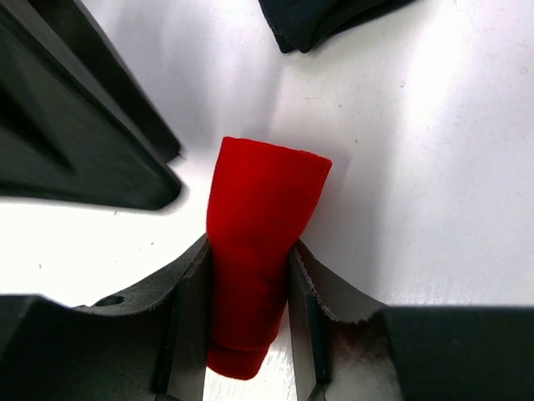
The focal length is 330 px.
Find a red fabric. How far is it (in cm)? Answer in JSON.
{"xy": [268, 185], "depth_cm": 11.9}
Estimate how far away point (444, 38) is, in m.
0.14
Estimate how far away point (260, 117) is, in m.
0.17
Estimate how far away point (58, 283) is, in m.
0.20
